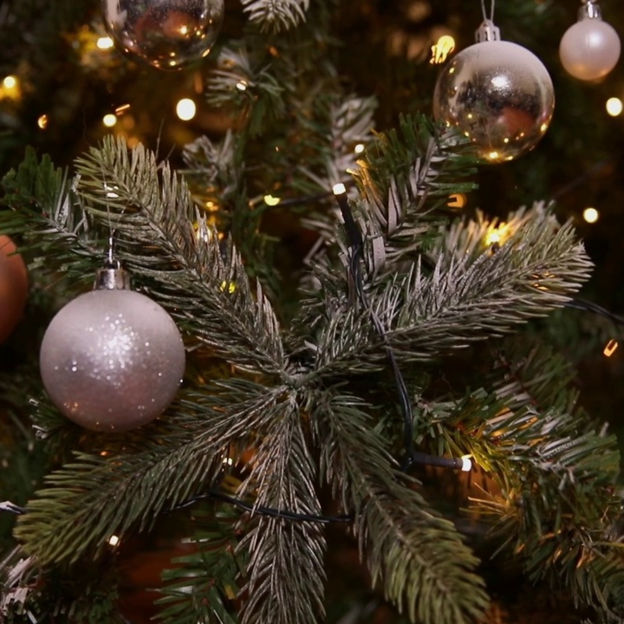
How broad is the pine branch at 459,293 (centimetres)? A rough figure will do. About 4 centimetres.
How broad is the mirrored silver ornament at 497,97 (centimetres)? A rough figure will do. About 5 centimetres.
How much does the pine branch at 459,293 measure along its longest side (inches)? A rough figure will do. About 4 inches.
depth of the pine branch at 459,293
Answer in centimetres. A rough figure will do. About 44 centimetres.
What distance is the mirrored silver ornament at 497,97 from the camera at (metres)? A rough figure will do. About 0.47 metres.
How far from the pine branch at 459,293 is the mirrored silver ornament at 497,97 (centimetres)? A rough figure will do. About 9 centimetres.
